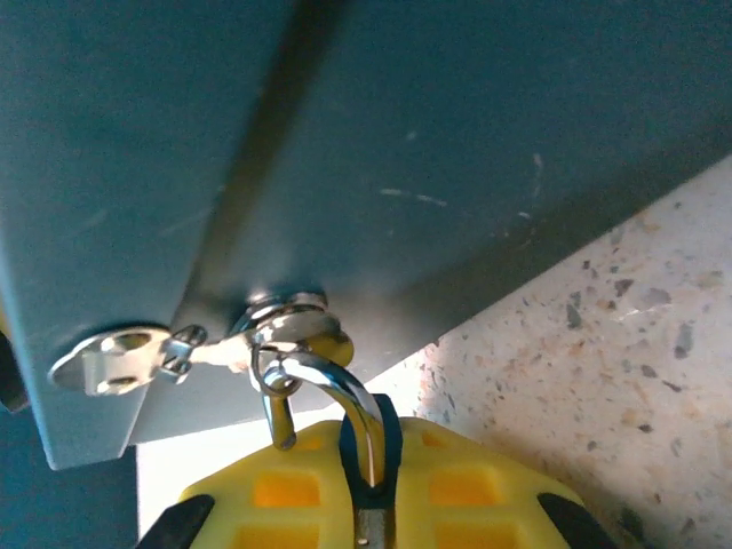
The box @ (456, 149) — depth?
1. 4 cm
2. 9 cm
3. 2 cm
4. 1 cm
1
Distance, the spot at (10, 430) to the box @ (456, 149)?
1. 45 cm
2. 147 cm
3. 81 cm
3
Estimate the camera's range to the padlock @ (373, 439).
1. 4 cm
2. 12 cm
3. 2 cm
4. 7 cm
4
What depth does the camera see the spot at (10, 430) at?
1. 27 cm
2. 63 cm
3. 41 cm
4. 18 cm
2
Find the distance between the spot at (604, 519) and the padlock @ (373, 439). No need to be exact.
4 cm
